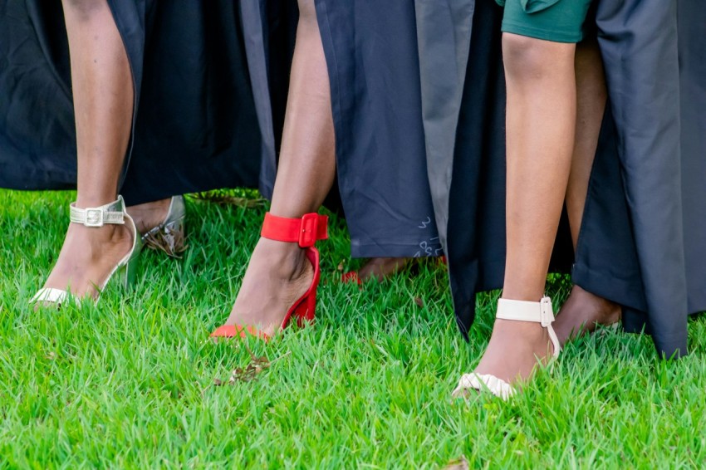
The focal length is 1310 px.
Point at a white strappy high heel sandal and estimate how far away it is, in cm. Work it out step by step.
Pixel: (95, 222)
Edge pixels: (60, 304), (125, 205)
Size in pixels = √((125 − 60)² + (304 − 205)²) = 118 px
True size ≈ 15.8 cm
Distance from the camera = focal length × true size ÷ size in pixels = 1310 × 15.8 ÷ 118 = 175.4 cm
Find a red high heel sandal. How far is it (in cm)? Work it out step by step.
Pixel: (307, 242)
Edge pixels: (261, 337), (314, 212)
Size in pixels = √((314 − 261)² + (337 − 212)²) = 136 px
True size ≈ 17.0 cm
Distance from the camera = focal length × true size ÷ size in pixels = 1310 × 17.0 ÷ 136 = 163.8 cm
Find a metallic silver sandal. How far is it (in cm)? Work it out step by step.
Pixel: (169, 230)
Edge pixels: (160, 249), (183, 196)
Size in pixels = √((183 − 160)² + (249 − 196)²) = 58 px
True size ≈ 8.6 cm
Distance from the camera = focal length × true size ÷ size in pixels = 1310 × 8.6 ÷ 58 = 194.2 cm
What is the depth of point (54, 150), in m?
2.02
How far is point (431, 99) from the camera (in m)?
1.54
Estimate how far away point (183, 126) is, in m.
1.96
